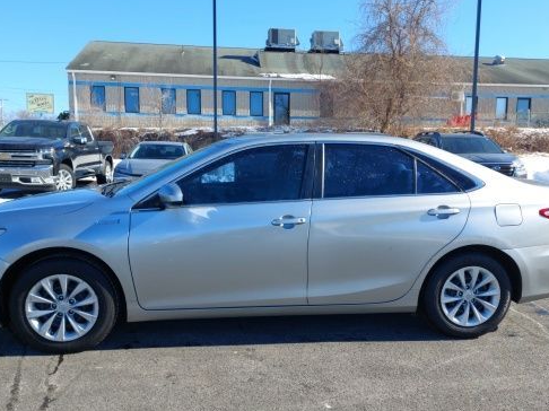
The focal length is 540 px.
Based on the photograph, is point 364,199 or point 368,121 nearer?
point 364,199

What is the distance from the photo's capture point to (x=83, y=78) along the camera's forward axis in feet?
120

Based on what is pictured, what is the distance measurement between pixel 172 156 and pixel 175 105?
2596 centimetres

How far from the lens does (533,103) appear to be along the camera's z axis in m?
40.9

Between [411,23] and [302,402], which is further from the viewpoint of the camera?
[411,23]

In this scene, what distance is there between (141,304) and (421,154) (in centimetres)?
244

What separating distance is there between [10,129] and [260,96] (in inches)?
1074

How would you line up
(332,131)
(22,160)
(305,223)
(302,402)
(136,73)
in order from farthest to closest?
(136,73) → (22,160) → (332,131) → (305,223) → (302,402)

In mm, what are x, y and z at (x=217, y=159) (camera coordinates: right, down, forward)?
(-428, -342, 4024)

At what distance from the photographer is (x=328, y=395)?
3325 mm

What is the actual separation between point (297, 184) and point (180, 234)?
96 cm

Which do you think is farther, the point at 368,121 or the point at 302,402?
the point at 368,121

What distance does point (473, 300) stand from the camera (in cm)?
423

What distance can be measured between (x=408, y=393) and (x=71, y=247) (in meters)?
2.47

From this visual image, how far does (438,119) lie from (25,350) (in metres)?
24.4

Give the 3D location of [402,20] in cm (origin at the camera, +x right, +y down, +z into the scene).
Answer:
(524, -754, 2227)

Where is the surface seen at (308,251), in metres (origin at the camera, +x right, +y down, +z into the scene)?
(0.25, 0.34, 3.92)

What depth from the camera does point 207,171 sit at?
398cm

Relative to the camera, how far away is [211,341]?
4.14 metres

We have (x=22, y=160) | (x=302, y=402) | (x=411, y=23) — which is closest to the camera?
(x=302, y=402)

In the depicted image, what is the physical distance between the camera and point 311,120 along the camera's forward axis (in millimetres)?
38481

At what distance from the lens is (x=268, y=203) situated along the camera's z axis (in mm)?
3950

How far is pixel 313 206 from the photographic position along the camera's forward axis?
398 centimetres
